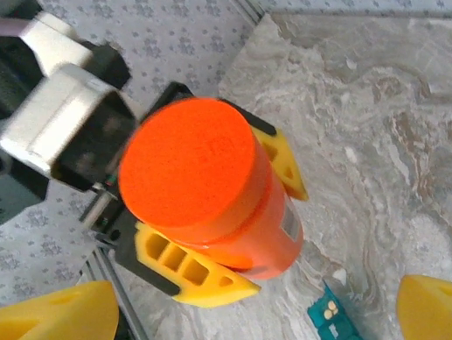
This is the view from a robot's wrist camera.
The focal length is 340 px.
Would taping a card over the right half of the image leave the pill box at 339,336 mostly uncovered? no
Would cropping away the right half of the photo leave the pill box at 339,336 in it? no
